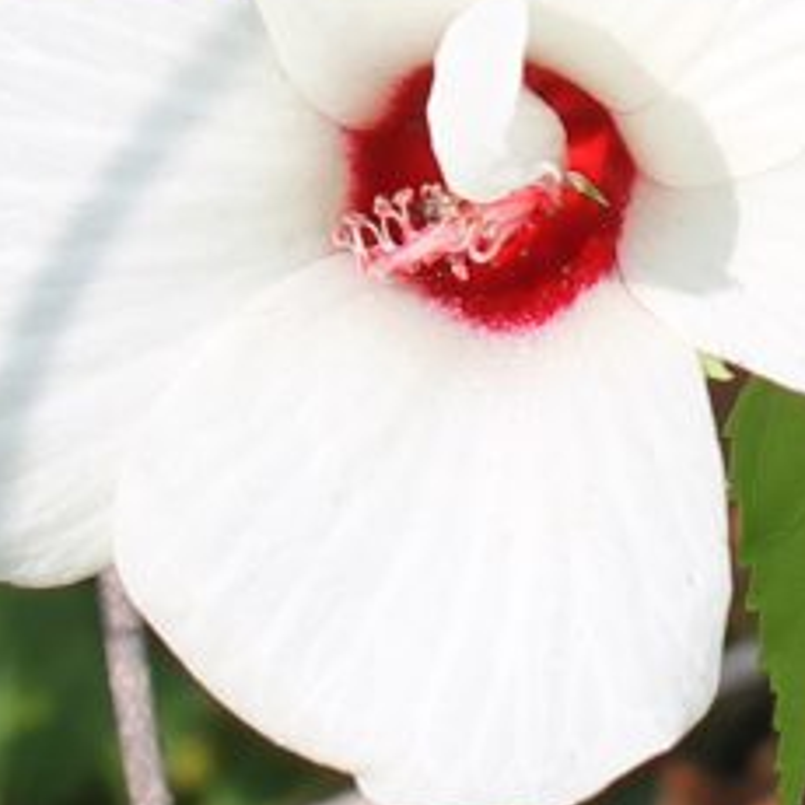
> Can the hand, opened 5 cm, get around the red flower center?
Yes.
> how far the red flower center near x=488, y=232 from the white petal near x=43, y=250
5.1 cm.
